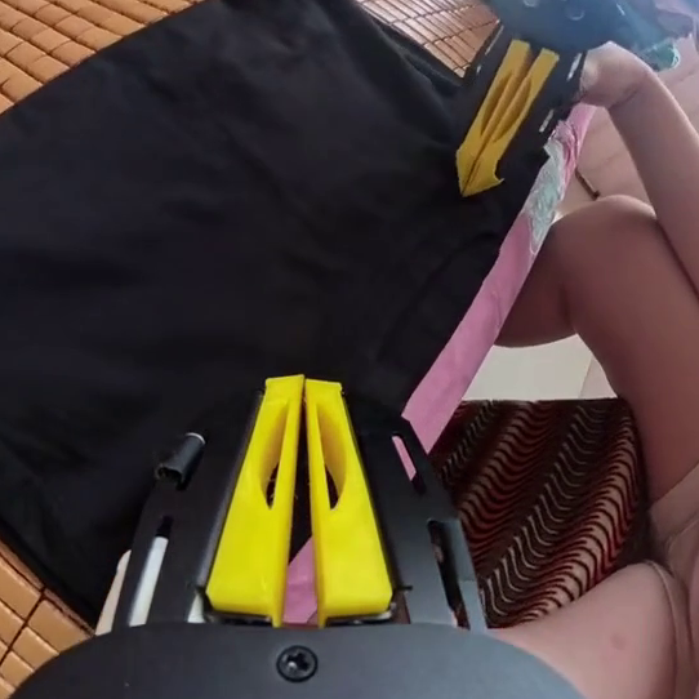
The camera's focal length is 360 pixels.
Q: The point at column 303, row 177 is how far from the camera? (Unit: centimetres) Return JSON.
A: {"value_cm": 21.8}
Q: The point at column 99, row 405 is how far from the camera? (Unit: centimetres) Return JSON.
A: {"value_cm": 14.9}
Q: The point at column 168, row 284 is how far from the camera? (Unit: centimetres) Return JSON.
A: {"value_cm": 17.5}
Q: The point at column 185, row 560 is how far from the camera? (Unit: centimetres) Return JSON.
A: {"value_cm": 5.8}
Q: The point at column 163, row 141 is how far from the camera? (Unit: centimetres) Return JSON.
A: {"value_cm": 18.7}
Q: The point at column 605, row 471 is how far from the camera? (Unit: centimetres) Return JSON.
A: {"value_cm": 33.7}
